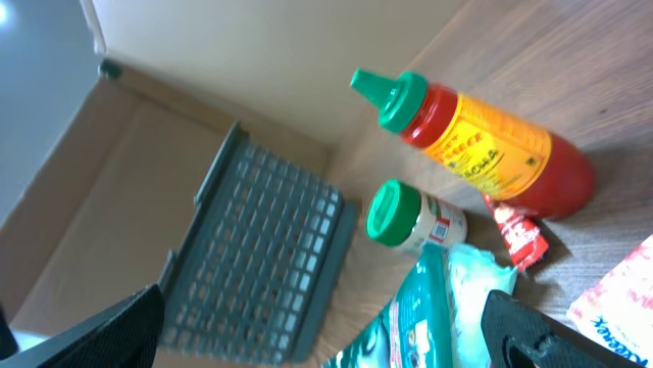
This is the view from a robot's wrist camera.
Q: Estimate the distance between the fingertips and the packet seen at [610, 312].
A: 166mm.
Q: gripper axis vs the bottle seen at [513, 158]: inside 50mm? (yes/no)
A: No.
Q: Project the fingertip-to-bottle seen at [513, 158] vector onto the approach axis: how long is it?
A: 127mm.
